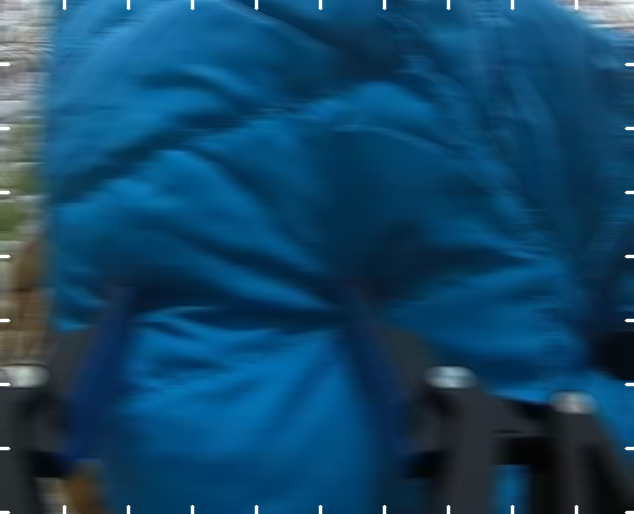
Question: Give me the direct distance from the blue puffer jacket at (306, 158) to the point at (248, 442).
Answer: Measured point to point, the blue puffer jacket at (306, 158) and the point at (248, 442) are 0.078m apart.

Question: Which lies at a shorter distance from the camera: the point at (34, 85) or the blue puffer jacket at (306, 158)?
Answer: Between the blue puffer jacket at (306, 158) and the point at (34, 85), the nearer to the camera turns out to be the blue puffer jacket at (306, 158).

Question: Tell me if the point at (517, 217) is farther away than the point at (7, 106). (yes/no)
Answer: No

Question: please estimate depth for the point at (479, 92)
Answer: Relative to the camera, the point at (479, 92) sits at a depth of 0.129m.

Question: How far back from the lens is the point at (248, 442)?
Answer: In this image, the depth of the point at (248, 442) is roughly 0.106m.

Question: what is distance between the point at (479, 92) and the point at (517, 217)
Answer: The real-world distance between the point at (479, 92) and the point at (517, 217) is approximately 0.041m.

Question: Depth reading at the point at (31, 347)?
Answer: The depth of the point at (31, 347) is 0.160m.

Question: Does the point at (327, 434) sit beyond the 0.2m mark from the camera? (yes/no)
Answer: No

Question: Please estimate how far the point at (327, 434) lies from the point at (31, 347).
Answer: From the point at (327, 434) to the point at (31, 347) it is 0.132m.

